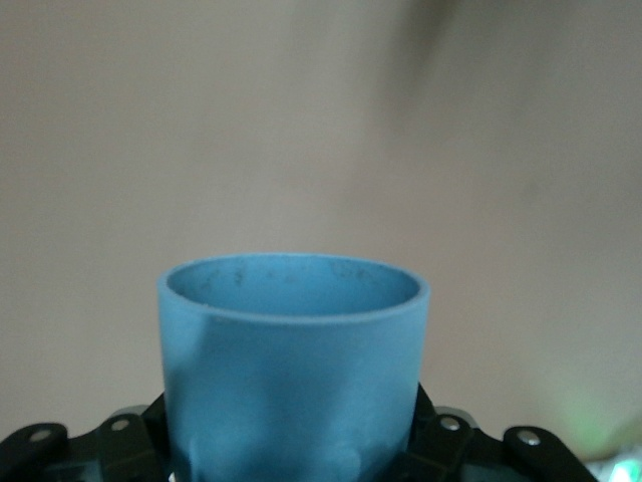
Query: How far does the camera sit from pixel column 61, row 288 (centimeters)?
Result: Approx. 50.5 cm
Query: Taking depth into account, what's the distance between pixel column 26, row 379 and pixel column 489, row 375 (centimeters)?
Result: Approx. 65.5 cm
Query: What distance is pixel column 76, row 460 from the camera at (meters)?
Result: Approx. 0.101 m
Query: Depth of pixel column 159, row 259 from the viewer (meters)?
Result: Approx. 0.484 m
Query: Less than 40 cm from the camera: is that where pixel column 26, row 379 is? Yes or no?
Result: No
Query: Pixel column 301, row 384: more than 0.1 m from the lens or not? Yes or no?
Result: No
